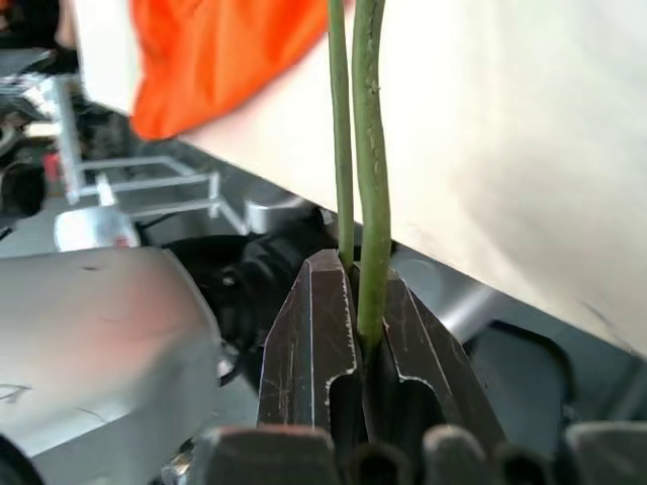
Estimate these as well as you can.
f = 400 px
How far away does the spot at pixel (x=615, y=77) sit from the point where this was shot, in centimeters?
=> 10.4 cm
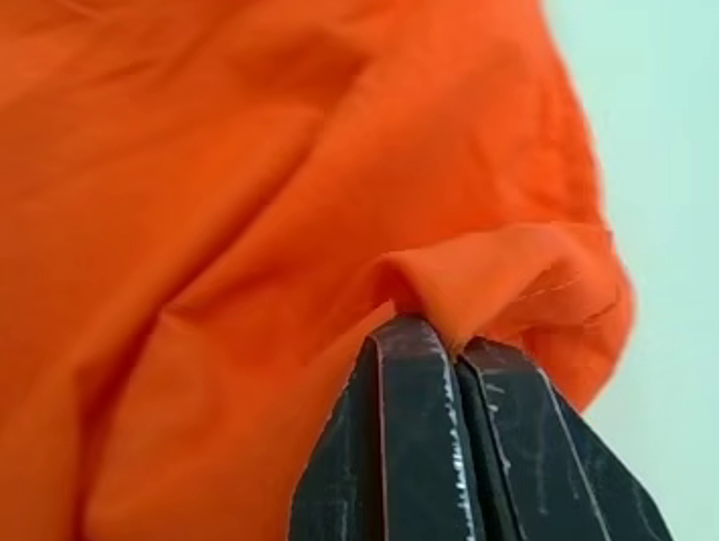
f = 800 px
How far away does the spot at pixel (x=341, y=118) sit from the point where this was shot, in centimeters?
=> 13.1 cm
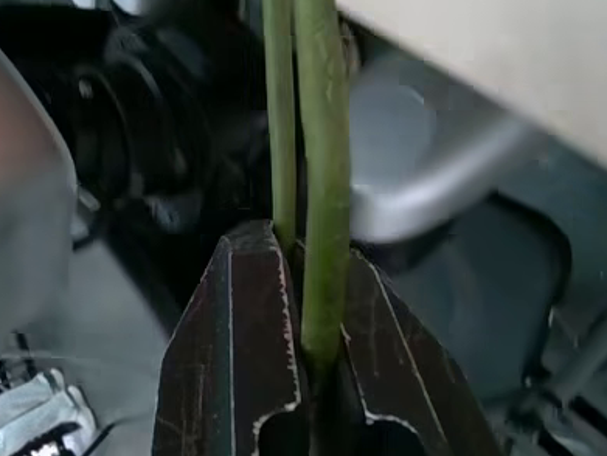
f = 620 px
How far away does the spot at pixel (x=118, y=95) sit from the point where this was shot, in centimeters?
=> 30.0 cm
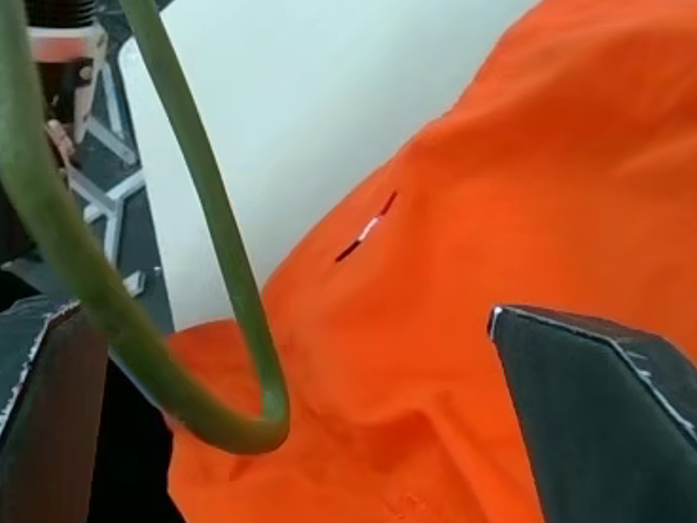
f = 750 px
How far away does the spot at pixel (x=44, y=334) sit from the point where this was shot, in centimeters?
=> 7.2 cm
